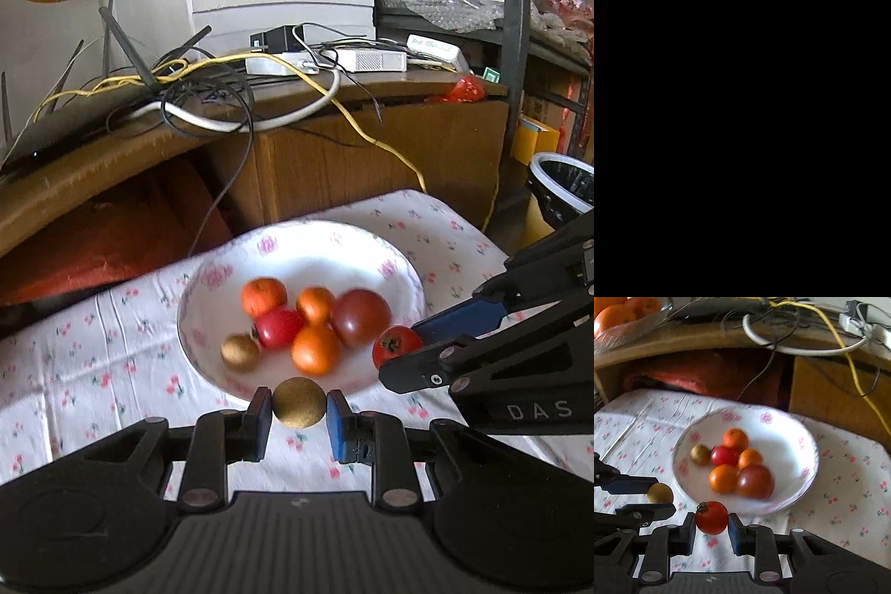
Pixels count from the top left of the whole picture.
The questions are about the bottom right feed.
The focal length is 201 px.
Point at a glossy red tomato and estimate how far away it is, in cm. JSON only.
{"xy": [712, 517], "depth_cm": 14.3}
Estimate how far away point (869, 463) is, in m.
0.224
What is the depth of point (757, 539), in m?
0.087
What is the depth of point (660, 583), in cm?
5.2
